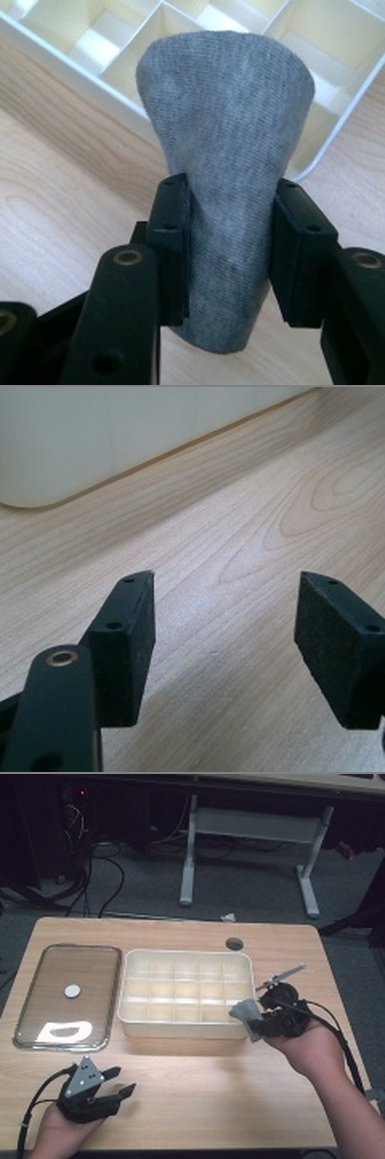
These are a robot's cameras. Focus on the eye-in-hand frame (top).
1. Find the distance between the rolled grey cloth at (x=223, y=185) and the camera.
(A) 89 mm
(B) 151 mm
A
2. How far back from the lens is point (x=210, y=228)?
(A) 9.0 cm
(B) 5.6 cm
A
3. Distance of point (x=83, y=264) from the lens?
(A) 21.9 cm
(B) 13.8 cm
A
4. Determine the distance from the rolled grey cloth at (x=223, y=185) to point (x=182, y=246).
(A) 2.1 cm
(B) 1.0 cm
A
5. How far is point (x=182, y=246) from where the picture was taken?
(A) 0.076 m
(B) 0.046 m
A
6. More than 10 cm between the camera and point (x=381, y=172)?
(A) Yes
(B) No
A
